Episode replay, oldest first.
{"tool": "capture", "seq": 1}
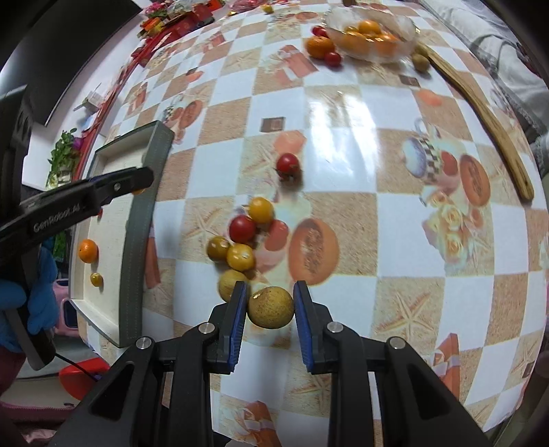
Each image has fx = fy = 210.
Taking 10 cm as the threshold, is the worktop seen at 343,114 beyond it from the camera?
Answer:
Yes.
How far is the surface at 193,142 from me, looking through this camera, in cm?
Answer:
Measured from the camera, the surface at 193,142 is 23.1 cm away.
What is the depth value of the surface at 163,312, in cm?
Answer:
The camera is separated from the surface at 163,312 by 20.4 cm.
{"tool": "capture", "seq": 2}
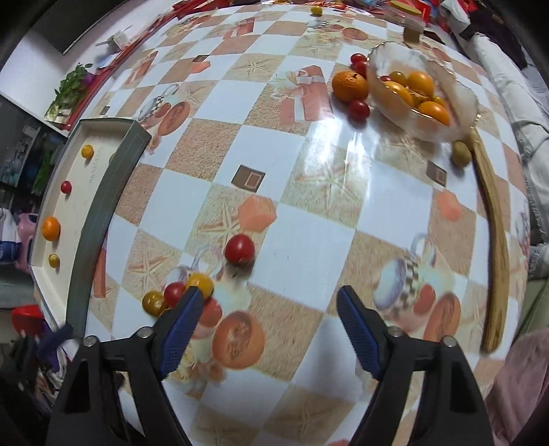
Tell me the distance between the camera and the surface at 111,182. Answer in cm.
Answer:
By my estimate, the surface at 111,182 is 18.0 cm from the camera.
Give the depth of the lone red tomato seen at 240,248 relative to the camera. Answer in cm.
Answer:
The estimated depth of the lone red tomato seen at 240,248 from the camera is 14.4 cm.
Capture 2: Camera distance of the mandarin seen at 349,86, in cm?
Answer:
The mandarin seen at 349,86 is at a depth of 14.8 cm.
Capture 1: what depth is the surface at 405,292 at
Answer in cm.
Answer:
The image puts the surface at 405,292 at a depth of 13.4 cm.
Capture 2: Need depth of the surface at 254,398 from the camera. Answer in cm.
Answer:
The image puts the surface at 254,398 at a depth of 14.0 cm.
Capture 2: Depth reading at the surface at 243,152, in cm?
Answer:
By my estimate, the surface at 243,152 is 17.9 cm from the camera.
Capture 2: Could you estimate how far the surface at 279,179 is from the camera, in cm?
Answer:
The surface at 279,179 lies at roughly 16.9 cm from the camera.
